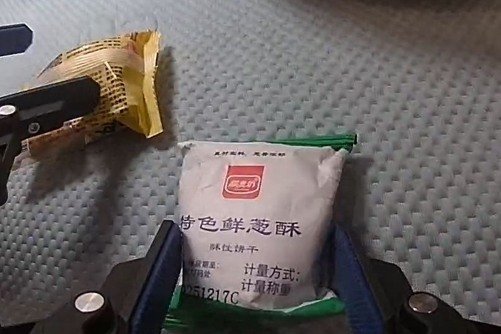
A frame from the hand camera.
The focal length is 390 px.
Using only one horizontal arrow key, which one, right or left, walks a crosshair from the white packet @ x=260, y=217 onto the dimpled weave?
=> right
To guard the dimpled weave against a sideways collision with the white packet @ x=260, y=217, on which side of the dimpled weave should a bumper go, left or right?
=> left
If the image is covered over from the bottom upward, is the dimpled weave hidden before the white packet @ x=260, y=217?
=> no
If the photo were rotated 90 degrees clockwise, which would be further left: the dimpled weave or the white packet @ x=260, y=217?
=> the white packet
